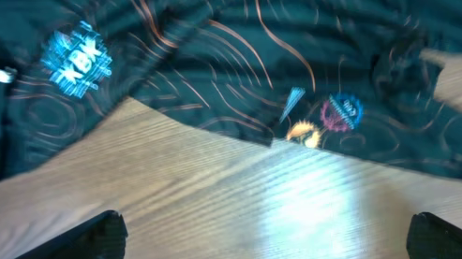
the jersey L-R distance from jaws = 0.004 m to the left
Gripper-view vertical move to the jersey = Up
